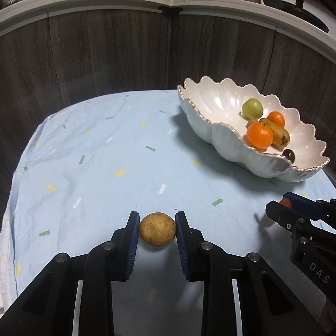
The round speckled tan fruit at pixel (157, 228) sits 100 millimetres from the camera.
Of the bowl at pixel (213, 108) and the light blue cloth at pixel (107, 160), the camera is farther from the bowl.
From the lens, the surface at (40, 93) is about 268 millimetres away.
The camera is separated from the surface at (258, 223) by 152 millimetres.
